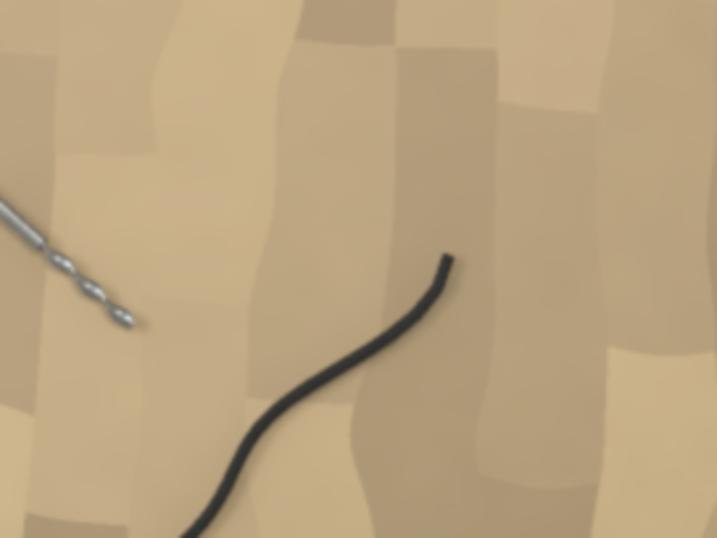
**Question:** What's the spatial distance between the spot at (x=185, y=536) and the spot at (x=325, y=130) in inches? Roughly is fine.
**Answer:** 6 inches

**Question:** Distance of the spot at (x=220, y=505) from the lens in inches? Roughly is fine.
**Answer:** 29 inches

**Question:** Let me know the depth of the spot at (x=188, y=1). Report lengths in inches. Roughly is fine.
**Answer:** 30 inches

